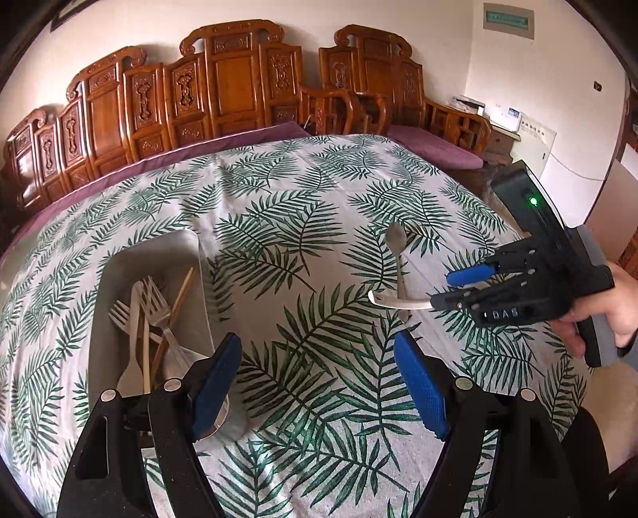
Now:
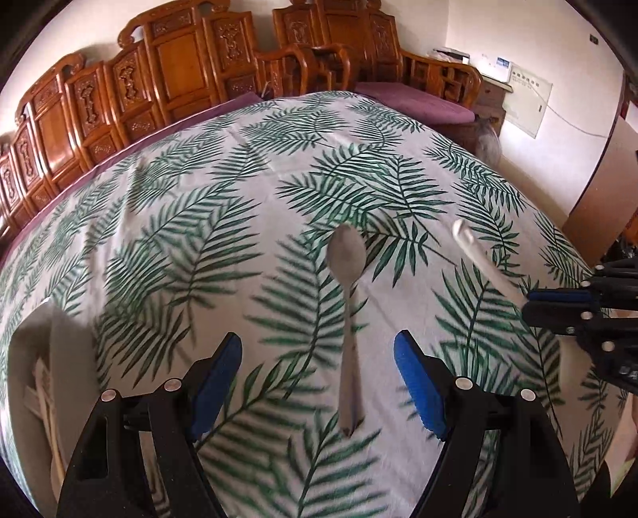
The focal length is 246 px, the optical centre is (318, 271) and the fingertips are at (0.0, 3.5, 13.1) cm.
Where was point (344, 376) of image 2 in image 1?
[399, 293]
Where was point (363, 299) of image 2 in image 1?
[405, 261]
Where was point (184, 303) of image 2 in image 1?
[297, 252]
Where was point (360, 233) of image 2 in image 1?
[401, 230]
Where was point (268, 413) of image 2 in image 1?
[360, 309]
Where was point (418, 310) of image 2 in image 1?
[434, 270]
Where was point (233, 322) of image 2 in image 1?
[334, 264]
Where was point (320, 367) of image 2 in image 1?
[386, 288]
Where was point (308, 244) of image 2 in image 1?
[372, 232]
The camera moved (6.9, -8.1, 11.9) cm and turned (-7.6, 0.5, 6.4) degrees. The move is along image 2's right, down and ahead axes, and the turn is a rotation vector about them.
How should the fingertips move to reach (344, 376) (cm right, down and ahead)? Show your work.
In image 1: (399, 293)
Lens distortion: small
Corrected for the turn = (399, 293) rotated by (7.6, -0.5, -6.4) degrees = (397, 251)
Parallax in y = 251 − 376 = -125 px
Pixels from centre = 251 − 271 = -20 px
Depth = (focal length × move down − pixels from centre × move ahead) ÷ parallax = (246 × (-8.1) − (-20) × 11.9) ÷ (-125) = (-1992.6 − (-238)) ÷ (-125) = -1754.6 ÷ (-125) = 14.0 cm
Right of the camera ≈ 1.6 cm
Down from the camera ≈ 6.5 cm
From the fingertips = (right, down, depth) − fingertips = (1.6, 6.5, 14.0) − (0.0, 3.5, 13.1) = (1.6, 3.0, 0.9) cm
Between the fingers? no
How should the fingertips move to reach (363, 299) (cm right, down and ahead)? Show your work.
In image 1: (405, 261)
Lens distortion: small
Corrected for the turn = (405, 261) rotated by (7.6, -0.5, -6.4) degrees = (401, 218)
Parallax in y = 218 − 299 = -81 px
Pixels from centre = 218 − 271 = -53 px
Depth = (focal length × move down − pixels from centre × move ahead) ÷ parallax = (246 × (-8.1) − (-53) × 11.9) ÷ (-81) = (-1992.6 − (-630.7)) ÷ (-81) = -1361.9 ÷ (-81) = 16.8 cm
Right of the camera = (x − centre x) × depth ÷ focal length = (363 − 318) × 16.8 ÷ 246 = 3.1 cm
Down from the camera = (y − centre y) × depth ÷ focal length = (299 − 271) × 16.8 ÷ 246 = 1.9 cm
From the fingertips = (right, down, depth) − fingertips = (3.1, 1.9, 16.8) − (0.0, 3.5, 13.1) = (3.1, -1.6, 3.7) cm
Between the fingers? no
